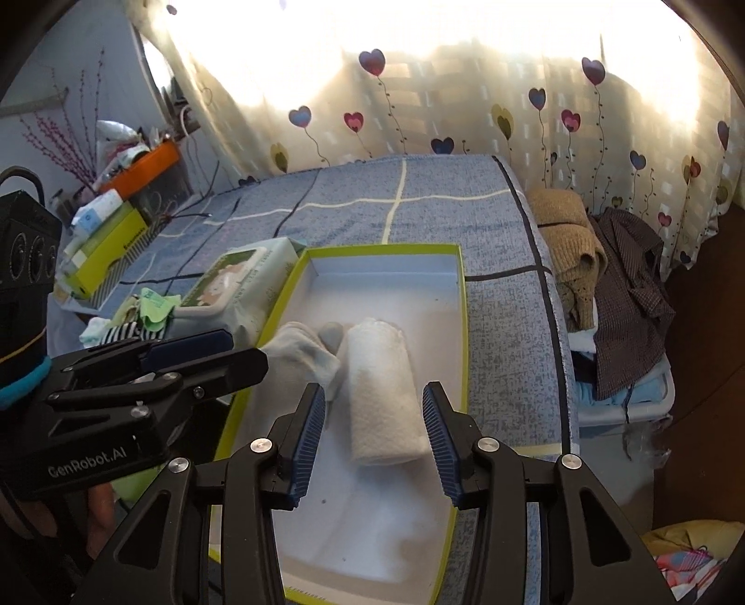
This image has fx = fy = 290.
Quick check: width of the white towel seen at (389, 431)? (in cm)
4.3cm.

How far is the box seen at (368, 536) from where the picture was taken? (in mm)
138mm.

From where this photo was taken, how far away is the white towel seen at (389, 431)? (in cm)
15.9cm.

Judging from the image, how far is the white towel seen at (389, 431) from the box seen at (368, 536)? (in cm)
7.2cm.

